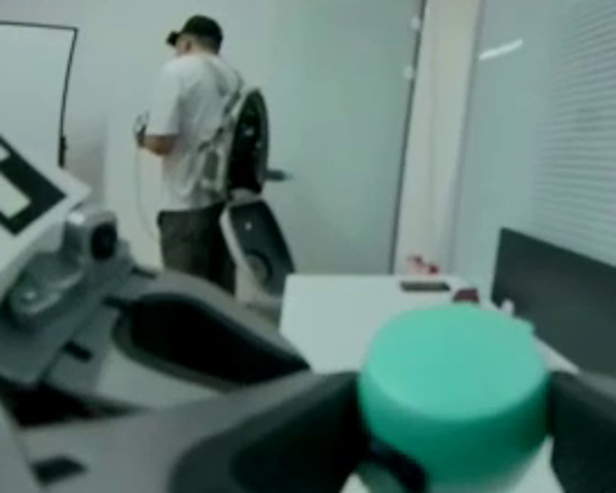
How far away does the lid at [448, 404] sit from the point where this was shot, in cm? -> approximately 7.5 cm
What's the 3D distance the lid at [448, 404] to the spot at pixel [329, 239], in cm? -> approximately 225.8 cm
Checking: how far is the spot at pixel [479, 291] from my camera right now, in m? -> approximately 1.022 m
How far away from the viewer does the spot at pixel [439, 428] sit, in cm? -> approximately 7.4 cm
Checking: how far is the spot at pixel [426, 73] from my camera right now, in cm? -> approximately 204.9 cm
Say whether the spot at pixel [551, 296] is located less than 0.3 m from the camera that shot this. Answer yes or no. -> no
